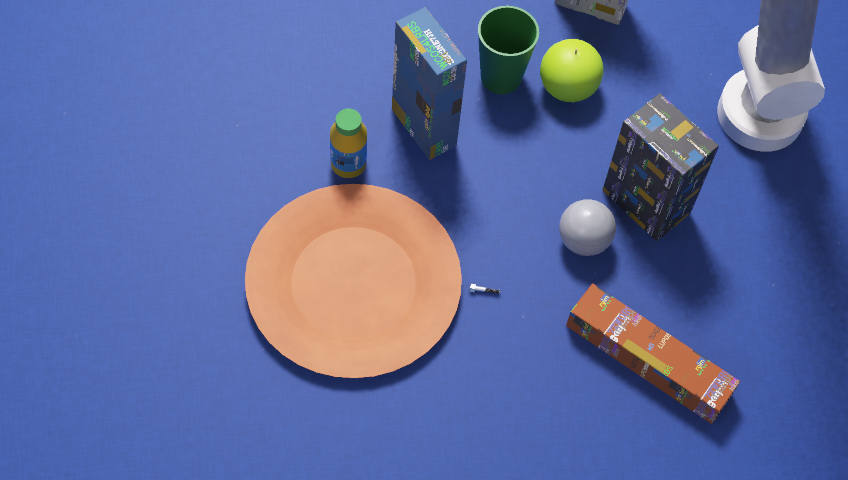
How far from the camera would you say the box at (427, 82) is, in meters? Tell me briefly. Estimated at 1.68 m.
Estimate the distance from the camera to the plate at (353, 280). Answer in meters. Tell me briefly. Roughly 1.71 m.
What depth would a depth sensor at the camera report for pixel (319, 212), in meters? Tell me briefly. Around 1.75 m.
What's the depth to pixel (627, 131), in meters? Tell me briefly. Roughly 1.66 m from the viewpoint.
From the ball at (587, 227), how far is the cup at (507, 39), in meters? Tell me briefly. Just about 0.29 m.
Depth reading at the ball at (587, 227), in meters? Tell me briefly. That's 1.69 m.
